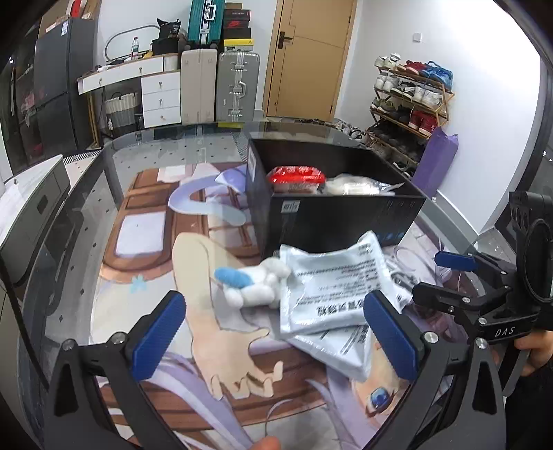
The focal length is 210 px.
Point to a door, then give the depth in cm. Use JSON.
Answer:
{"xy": [307, 59], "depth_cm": 179.2}

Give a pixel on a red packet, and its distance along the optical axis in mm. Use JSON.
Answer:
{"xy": [297, 176], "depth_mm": 211}

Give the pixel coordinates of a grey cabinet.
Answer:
(34, 207)

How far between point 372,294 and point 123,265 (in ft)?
0.678

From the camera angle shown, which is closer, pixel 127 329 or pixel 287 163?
pixel 127 329

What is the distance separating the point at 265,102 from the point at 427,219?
2280 mm

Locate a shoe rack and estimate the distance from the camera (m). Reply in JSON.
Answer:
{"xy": [411, 100], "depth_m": 1.092}

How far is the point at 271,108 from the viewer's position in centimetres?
216.3

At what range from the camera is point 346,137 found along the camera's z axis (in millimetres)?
584

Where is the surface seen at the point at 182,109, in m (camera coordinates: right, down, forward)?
(-0.800, -1.037, 1.487)

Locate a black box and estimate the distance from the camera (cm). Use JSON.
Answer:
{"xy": [345, 215], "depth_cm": 17.4}

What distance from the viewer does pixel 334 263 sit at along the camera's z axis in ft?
0.491

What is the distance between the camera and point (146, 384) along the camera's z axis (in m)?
0.098

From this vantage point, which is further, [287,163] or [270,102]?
[270,102]

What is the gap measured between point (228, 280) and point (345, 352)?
0.094m

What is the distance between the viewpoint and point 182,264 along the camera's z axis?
18.0 cm

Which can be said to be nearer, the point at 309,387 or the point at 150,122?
the point at 309,387

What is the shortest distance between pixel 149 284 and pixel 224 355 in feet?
0.293

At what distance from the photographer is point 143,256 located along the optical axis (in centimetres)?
17.7

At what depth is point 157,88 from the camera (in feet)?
4.171

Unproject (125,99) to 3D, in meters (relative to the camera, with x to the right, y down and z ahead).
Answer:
(-1.298, -1.132, 1.232)

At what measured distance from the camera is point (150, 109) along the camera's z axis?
4.514 ft
